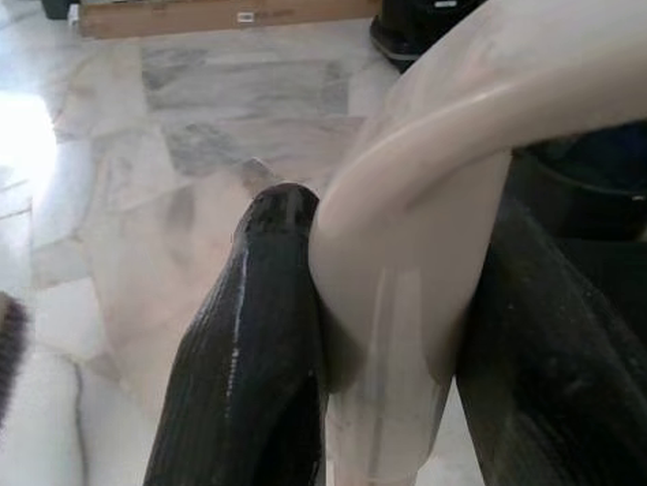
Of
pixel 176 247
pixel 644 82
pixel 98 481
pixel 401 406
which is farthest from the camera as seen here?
pixel 176 247

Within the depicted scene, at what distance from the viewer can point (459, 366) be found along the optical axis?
8.0cm

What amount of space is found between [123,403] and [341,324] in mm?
857

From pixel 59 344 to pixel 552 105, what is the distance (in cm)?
97.7

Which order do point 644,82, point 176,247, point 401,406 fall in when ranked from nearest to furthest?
point 644,82 → point 401,406 → point 176,247

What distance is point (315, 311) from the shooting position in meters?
0.067

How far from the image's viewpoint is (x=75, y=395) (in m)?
0.848

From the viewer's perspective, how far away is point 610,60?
0.200 ft

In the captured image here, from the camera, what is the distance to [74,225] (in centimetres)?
109.7

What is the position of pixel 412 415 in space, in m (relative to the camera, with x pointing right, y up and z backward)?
(0.014, -0.026, -0.086)

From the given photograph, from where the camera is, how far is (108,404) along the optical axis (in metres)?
0.837

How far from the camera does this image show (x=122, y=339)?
91.0 centimetres

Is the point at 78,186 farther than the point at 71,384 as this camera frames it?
Yes

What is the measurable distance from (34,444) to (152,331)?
0.747 ft

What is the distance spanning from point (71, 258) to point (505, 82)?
1.090m

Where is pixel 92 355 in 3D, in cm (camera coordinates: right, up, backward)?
(-37.3, -18.0, -89.3)

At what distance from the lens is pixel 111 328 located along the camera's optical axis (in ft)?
3.034

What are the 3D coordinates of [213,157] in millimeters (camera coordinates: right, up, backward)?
(-250, 195, -1238)

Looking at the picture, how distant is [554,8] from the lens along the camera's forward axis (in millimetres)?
67

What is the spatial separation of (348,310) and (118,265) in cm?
102.9

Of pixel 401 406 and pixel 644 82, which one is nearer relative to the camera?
pixel 644 82

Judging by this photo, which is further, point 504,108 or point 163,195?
point 163,195
